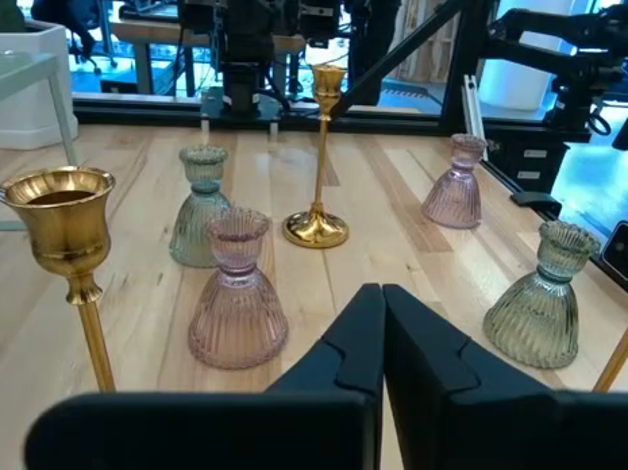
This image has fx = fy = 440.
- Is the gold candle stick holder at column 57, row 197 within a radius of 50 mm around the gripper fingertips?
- No
